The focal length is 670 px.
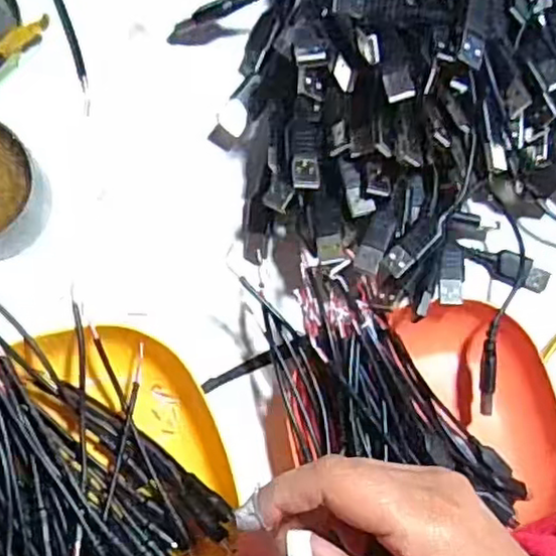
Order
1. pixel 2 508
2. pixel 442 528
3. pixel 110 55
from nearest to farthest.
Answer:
pixel 442 528 → pixel 2 508 → pixel 110 55

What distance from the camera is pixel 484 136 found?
332 mm

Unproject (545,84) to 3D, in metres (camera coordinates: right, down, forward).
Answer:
(0.129, -0.089, 0.332)

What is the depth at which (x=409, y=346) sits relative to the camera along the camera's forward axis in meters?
0.359

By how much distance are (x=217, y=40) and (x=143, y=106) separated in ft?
0.173

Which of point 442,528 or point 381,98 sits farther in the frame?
point 381,98

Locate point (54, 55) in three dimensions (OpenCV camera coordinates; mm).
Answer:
(-107, -104, 401)

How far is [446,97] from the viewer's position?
13.11 inches

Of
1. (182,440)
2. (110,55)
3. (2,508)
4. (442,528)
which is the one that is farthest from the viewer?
(110,55)

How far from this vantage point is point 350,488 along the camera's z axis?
227 mm

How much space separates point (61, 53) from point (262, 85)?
10.3cm

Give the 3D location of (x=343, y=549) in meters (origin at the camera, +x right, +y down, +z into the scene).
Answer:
(0.025, 0.106, 0.246)

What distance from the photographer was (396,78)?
12.57 inches

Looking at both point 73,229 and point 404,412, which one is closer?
point 404,412

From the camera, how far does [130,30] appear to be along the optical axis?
0.407m

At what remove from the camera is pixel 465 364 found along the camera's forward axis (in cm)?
35.9

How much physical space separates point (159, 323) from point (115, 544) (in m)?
0.116

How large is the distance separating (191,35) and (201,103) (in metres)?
0.035

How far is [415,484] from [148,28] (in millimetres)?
289

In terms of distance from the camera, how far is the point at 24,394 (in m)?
0.330

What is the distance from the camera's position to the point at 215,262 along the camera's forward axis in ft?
1.252

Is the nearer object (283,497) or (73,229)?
(283,497)

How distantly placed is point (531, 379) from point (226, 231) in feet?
0.595
